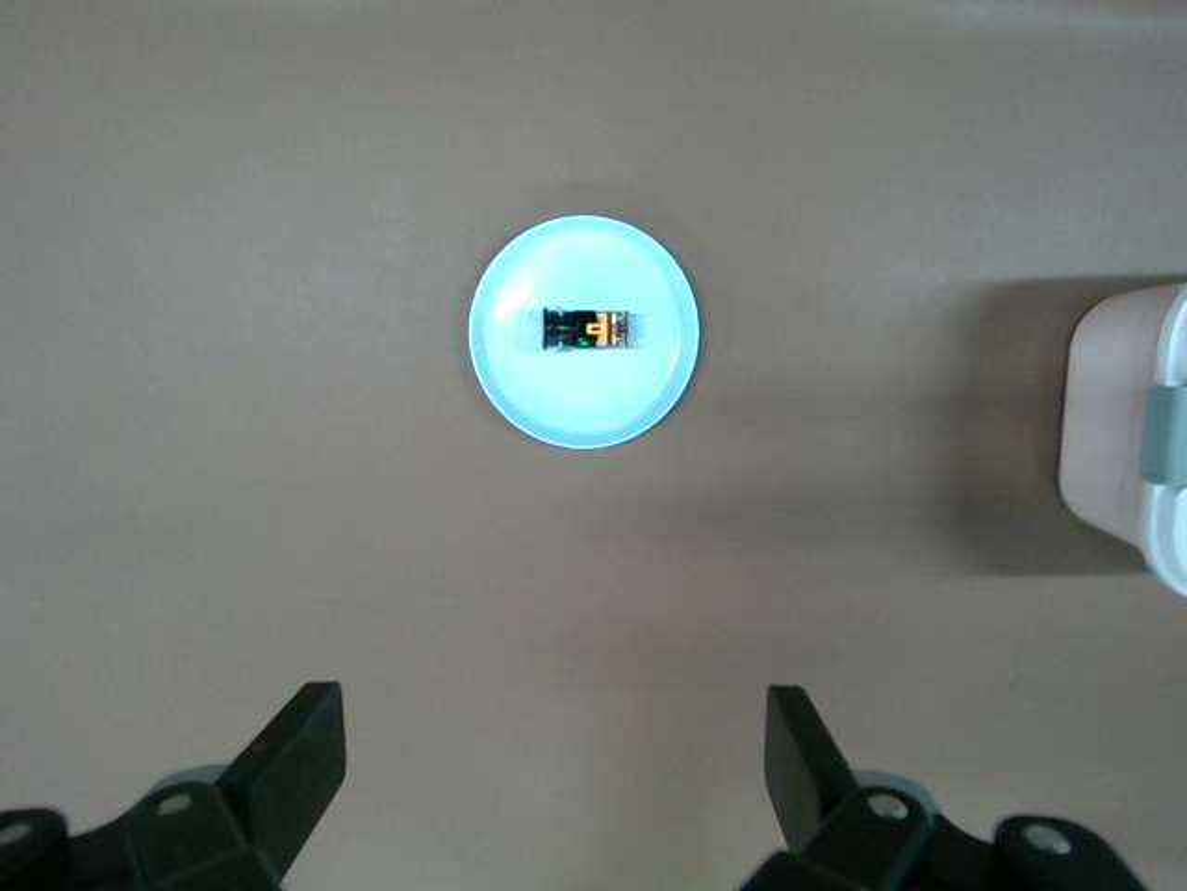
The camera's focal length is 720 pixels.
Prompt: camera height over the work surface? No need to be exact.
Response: approx. 61 centimeters

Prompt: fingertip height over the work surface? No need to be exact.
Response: approx. 45 centimeters

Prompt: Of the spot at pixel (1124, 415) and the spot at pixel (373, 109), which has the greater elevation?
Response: the spot at pixel (1124, 415)

